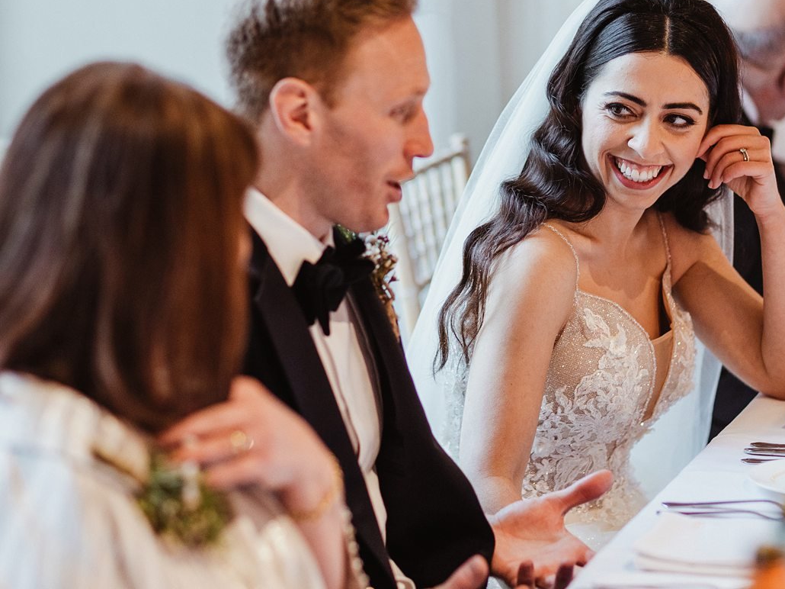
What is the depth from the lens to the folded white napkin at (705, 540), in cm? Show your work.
Edge pixels: (644, 533), (772, 542)
Actual size parallel to the image plane ≈ 12.1 cm
Size in pixels = √((772 − 644)² + (542 − 533)²) = 128 px
Focal length ≈ 2560 px
Depth = focal length × actual size / size in pixels = 2560 × 12.1 / 128 = 242.0 cm
